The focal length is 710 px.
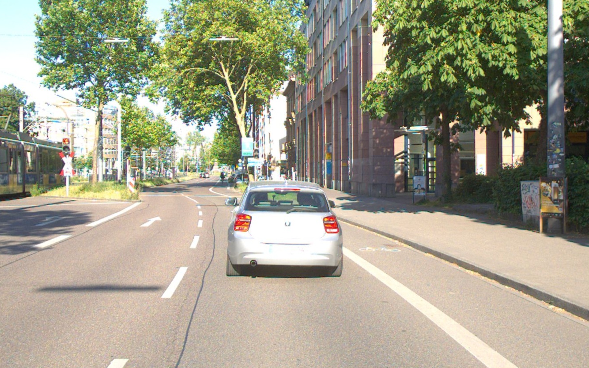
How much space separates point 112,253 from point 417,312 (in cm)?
733

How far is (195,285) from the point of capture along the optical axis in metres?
9.96

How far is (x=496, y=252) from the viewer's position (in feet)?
43.5

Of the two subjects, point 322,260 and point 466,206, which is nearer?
point 322,260

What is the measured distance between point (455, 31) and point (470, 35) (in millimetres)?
645

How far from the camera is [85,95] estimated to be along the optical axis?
4288 cm

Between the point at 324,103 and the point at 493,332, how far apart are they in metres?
57.2

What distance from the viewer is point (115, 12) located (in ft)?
135

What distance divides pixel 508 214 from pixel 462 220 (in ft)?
4.41

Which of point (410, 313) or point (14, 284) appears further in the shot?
point (14, 284)

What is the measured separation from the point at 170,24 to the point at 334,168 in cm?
1869

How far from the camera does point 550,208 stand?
16551 millimetres

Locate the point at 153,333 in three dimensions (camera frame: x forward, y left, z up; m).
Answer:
(7.02, 1.38, -1.39)

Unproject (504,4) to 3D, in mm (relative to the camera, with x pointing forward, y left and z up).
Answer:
(18168, -5415, 4406)

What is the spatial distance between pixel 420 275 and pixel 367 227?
9985 millimetres

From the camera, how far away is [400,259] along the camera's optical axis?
43.5ft

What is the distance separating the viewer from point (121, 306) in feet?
27.5

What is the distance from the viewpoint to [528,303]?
28.8 ft

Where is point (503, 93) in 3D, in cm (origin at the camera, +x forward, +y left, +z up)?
(2053, -607, 250)

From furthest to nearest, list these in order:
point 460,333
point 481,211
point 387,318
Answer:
point 481,211, point 387,318, point 460,333

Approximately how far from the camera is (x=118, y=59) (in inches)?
1642

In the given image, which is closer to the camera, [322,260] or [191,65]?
[322,260]

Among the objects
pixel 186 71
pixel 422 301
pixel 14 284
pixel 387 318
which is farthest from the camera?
pixel 186 71
